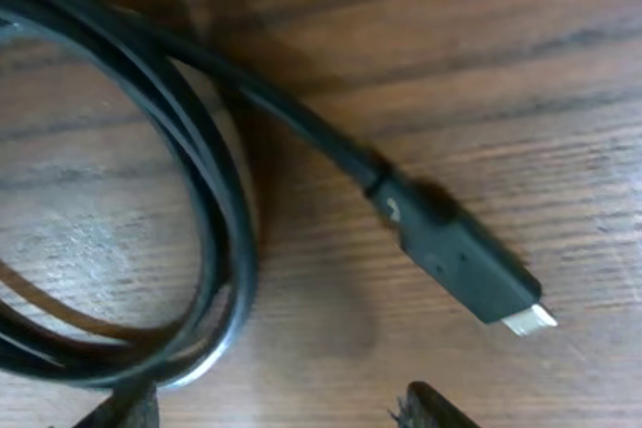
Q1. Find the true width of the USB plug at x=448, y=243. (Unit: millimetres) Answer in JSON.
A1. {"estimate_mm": 11}

